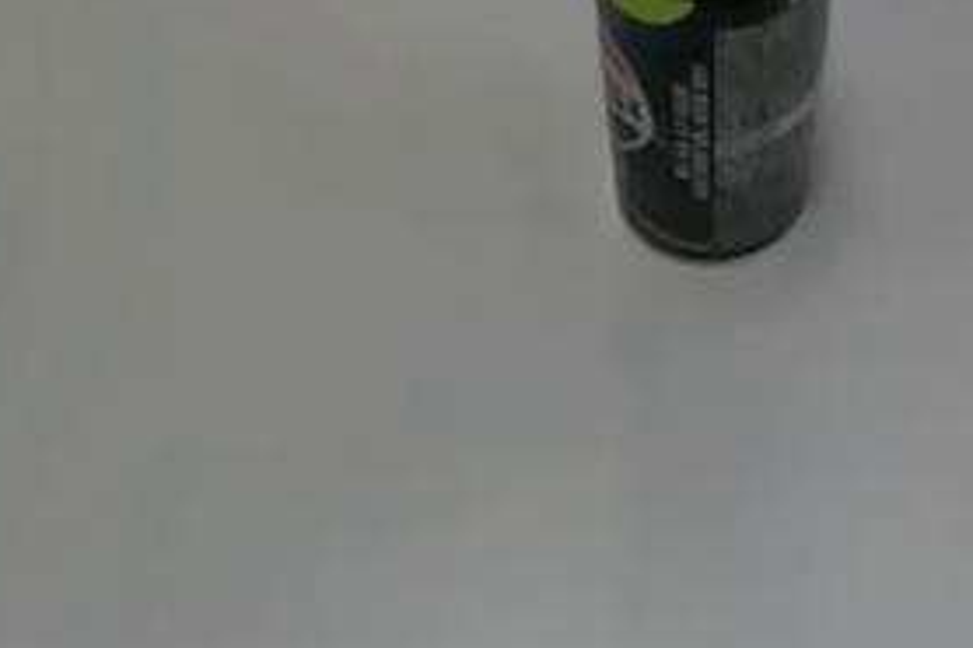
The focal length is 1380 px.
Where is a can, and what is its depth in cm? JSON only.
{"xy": [712, 26], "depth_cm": 28.6}
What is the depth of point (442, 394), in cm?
35.3
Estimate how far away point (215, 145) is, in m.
0.40
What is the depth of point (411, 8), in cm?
41.4
